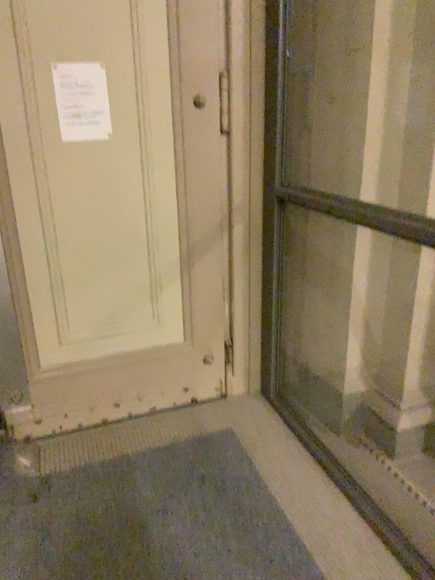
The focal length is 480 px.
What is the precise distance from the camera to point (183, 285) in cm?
238

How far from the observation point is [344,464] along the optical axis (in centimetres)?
219

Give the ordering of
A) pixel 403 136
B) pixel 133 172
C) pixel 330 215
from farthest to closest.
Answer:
pixel 133 172
pixel 403 136
pixel 330 215

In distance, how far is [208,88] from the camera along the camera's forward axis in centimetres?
213

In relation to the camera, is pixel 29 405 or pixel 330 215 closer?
pixel 330 215

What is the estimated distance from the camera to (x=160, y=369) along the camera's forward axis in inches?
97.6

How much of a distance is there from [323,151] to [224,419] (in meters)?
1.40

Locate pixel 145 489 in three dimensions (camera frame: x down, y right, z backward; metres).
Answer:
(0.86, -0.30, -2.01)

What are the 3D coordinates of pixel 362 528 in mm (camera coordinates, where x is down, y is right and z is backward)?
(916, 547, -1804)

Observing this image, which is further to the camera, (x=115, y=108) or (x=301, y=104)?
(x=301, y=104)

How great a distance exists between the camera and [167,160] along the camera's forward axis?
7.13ft

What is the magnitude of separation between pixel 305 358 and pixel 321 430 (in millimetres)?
370

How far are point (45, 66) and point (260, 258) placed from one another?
1.28 metres

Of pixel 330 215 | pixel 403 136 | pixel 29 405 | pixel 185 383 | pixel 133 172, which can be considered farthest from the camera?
pixel 185 383

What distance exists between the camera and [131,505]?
1925 mm

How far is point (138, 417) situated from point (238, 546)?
0.94m

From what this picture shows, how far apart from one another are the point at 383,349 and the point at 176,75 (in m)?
1.53

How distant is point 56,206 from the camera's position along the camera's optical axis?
208 centimetres

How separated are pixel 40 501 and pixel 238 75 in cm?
200

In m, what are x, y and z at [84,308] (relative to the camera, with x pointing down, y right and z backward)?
(0.11, -0.62, -2.25)

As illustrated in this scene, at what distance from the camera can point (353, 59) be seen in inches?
74.7

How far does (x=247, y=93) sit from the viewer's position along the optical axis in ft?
7.15

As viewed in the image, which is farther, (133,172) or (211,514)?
(133,172)
